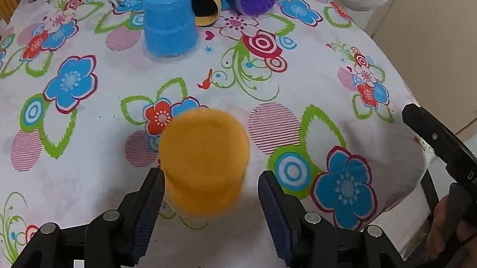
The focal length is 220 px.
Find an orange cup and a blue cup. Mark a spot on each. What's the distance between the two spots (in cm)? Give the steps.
Orange cup: at (203, 149), depth ~ 12.4 cm
Blue cup: at (171, 33), depth ~ 23.1 cm
Gap across the image ~ 11.6 cm
Depth gap = 23.1 - 12.4 = 10.7 cm
Straight-line distance = sqrt(gap across the image**2 + depth gap**2) = sqrt(11.6**2 + 10.7**2) = 15.8 cm
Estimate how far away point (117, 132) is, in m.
0.218
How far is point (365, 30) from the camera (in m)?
1.066
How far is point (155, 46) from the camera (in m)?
0.248
